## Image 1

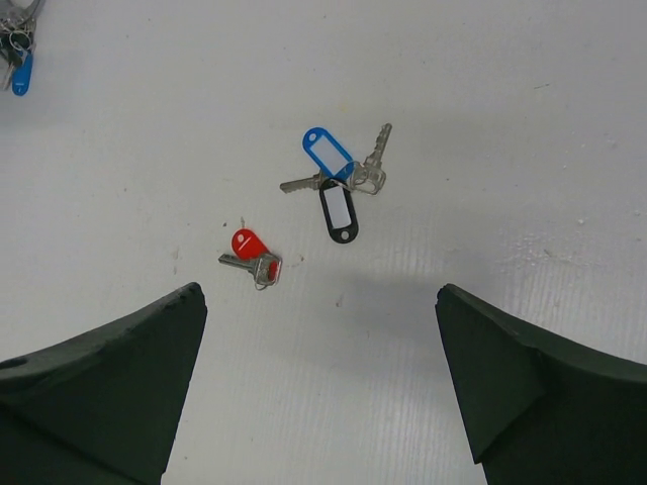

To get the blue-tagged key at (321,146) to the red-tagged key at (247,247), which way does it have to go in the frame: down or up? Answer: down
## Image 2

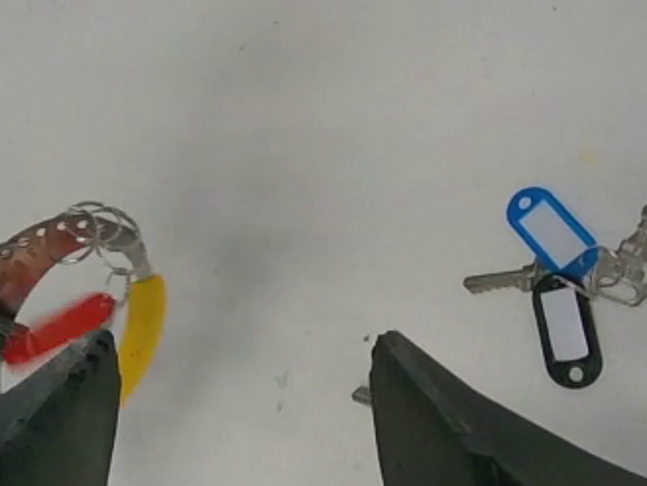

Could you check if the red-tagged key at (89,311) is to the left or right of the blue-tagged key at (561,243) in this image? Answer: left
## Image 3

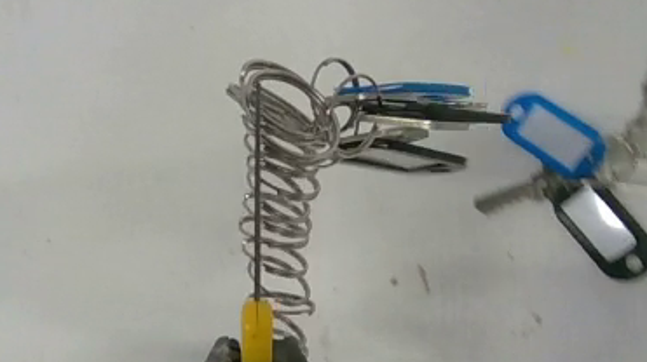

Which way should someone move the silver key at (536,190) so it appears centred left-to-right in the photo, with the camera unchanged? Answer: left
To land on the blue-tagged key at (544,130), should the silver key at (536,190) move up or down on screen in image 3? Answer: up
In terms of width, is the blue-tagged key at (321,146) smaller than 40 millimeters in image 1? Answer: yep
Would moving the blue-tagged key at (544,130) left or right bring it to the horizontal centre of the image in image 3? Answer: left
